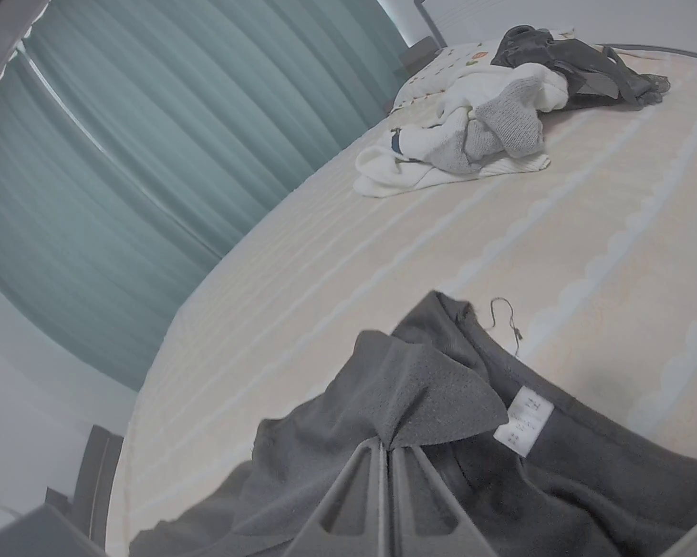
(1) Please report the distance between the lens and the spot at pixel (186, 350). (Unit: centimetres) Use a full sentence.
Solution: From the viewpoint of this photo, the spot at pixel (186, 350) is 60.0 centimeters away.
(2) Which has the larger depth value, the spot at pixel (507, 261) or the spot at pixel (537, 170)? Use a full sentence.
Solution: Of the two, the spot at pixel (507, 261) and the spot at pixel (537, 170), the farther is the spot at pixel (537, 170).
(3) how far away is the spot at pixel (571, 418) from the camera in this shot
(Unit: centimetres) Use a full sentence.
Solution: The spot at pixel (571, 418) appears at a camera distance of 7.8 centimeters.
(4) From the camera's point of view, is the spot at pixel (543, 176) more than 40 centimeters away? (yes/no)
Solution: No.
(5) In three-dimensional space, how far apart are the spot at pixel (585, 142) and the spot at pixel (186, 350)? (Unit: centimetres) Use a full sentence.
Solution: From the spot at pixel (585, 142) to the spot at pixel (186, 350) it is 88.8 centimeters.
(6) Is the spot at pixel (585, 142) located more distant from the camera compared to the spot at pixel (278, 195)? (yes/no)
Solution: No.
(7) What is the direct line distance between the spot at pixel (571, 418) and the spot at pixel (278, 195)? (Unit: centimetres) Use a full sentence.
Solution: Taking depth into account, the spot at pixel (571, 418) and the spot at pixel (278, 195) are 158.3 centimeters apart.
